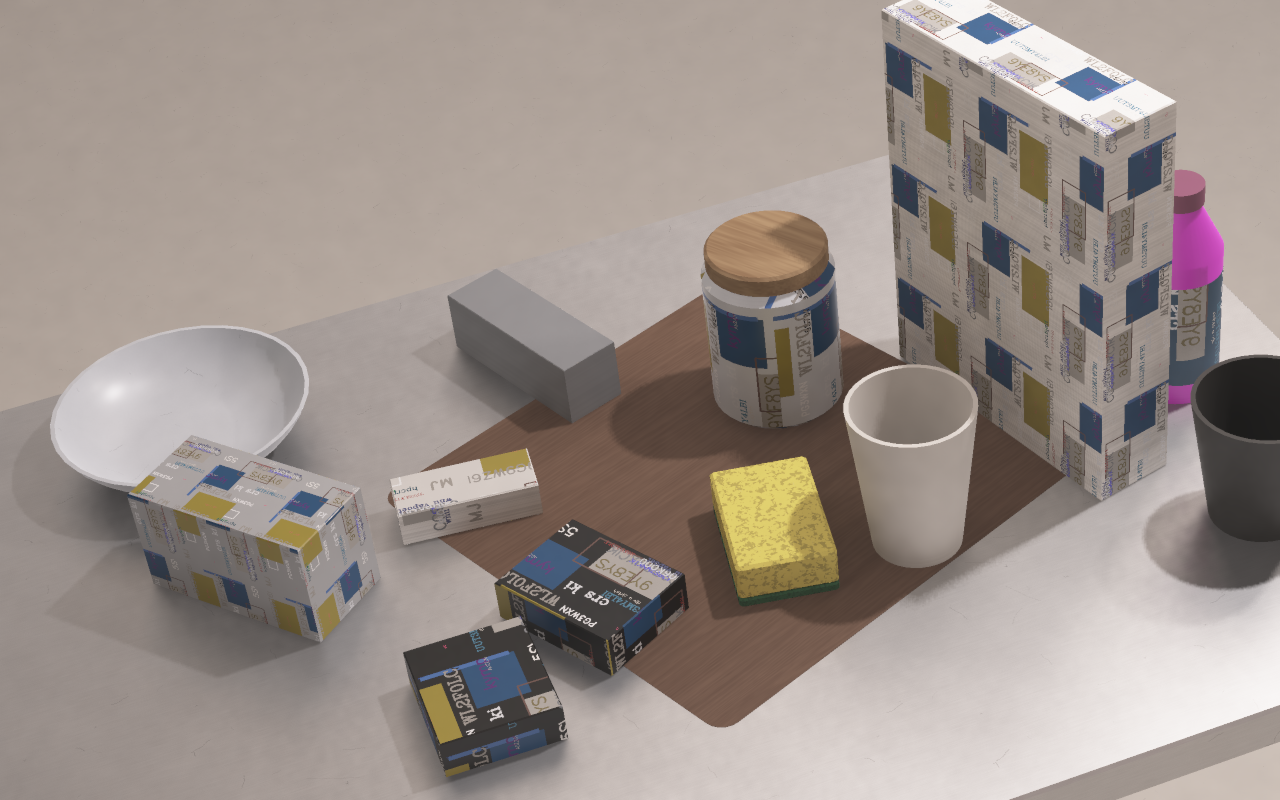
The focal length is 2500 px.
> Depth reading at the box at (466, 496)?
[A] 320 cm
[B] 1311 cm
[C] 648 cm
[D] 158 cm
D
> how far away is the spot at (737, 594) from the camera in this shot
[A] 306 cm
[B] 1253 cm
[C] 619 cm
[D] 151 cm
D
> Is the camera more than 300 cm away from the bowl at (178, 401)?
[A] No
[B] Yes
A
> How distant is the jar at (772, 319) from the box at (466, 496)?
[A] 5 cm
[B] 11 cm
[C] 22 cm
C
